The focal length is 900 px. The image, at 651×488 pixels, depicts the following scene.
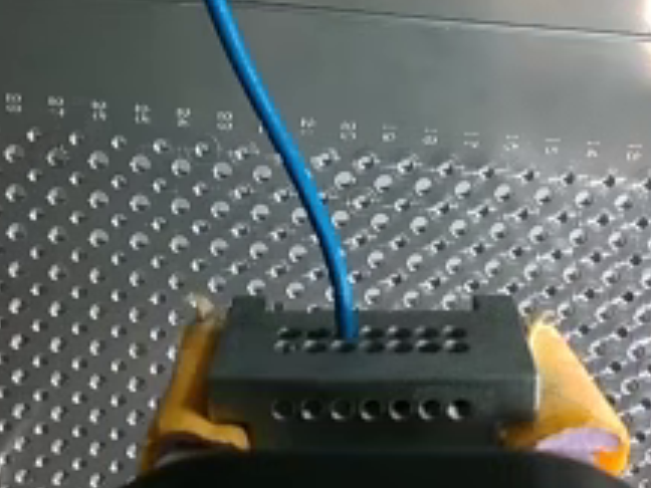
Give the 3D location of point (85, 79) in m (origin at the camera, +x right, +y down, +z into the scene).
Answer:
(-0.113, -0.078, 0.433)

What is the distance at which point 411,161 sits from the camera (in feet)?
1.454

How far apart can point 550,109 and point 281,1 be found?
13.7 centimetres

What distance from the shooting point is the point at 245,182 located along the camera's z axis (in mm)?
447

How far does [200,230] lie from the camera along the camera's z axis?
458 mm

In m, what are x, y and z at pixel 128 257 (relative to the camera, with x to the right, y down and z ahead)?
(-0.099, 0.007, 0.462)

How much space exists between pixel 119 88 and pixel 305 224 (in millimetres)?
111

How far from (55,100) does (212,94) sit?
75mm

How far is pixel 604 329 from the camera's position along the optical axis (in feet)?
1.536

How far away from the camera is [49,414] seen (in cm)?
49.2

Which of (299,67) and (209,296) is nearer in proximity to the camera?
(299,67)

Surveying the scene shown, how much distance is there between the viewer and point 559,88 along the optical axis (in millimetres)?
428

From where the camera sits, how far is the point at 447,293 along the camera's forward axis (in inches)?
18.30

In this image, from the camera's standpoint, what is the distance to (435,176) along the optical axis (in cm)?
44.4

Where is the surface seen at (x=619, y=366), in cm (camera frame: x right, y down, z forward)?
(15.6, 6.5, 47.7)

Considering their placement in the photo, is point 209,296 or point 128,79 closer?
point 128,79

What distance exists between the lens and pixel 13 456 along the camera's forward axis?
0.501 meters

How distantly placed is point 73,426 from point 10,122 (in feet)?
0.544

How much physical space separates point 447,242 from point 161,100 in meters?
0.157

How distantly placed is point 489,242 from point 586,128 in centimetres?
7.3
